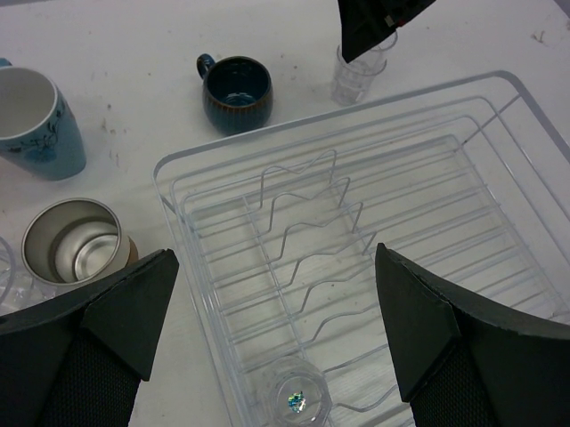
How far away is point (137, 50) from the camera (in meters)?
0.467

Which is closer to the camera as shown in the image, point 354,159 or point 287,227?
point 287,227

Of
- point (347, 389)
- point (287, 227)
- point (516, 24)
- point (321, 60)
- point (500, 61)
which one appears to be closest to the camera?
point (347, 389)

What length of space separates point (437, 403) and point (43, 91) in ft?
1.315

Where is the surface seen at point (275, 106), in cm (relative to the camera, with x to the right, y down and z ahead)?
(-2.0, -14.7, 46.2)

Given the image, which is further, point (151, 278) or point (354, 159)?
point (354, 159)

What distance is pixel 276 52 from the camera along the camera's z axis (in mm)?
498

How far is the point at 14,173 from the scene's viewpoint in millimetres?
383

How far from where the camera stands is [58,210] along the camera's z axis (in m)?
0.303

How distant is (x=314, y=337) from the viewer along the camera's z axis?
14.04 inches

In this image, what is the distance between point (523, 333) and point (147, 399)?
0.347 meters

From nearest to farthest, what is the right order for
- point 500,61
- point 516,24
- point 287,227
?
point 287,227 < point 500,61 < point 516,24

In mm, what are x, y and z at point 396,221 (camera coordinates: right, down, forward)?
(130, 6, 424)

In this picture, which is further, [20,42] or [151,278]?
[20,42]

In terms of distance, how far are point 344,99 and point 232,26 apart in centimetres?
20.2

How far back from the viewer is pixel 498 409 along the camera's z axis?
6.7 centimetres

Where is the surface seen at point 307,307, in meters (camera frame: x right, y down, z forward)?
(0.018, 0.098, 0.372)

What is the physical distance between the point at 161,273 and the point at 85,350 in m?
0.049

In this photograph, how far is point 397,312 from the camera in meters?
0.122

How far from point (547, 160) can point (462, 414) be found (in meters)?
0.535

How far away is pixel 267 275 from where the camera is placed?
378 millimetres

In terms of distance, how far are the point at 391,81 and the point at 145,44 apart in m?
0.351

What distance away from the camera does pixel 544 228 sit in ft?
1.465
